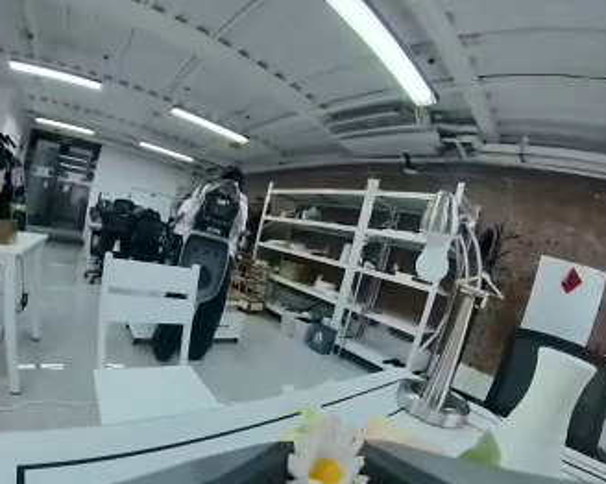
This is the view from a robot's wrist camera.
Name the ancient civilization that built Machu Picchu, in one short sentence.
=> Machu Picchu was built by the Inca.
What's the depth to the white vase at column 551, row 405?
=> 0.18 m
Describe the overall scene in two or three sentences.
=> This is a bright indoor workspace with a white ceiling, long fluorescent lights and a brownish wall lined with white shelves. A person stands with their back to the camera in the middle of the room, near a white chair. In the foreground, a white table holds a metallic desk lamp and a white vase, with a flower close to the camera.
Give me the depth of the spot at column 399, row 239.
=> 2.76 m
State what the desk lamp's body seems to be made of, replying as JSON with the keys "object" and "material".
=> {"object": "desk lamp", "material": "metal"}
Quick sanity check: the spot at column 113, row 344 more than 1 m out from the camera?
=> yes
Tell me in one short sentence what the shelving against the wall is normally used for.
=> It is normally used for storing and organizing items.
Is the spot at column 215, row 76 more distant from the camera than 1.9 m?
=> yes
